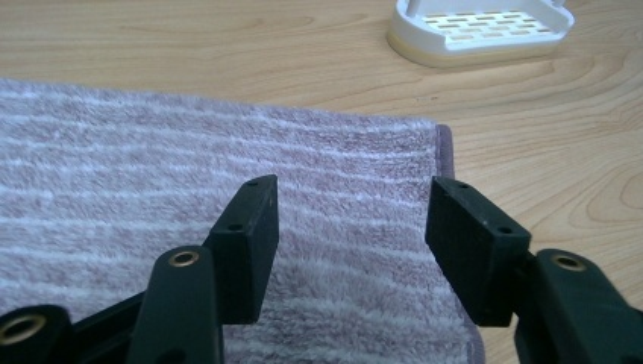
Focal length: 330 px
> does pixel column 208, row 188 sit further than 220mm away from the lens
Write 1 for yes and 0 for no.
0
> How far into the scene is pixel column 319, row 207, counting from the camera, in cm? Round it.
16cm
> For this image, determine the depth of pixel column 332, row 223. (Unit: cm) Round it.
15cm
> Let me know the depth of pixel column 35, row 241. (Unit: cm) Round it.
13cm
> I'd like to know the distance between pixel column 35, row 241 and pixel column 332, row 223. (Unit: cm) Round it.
12cm
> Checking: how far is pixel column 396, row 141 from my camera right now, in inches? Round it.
8in
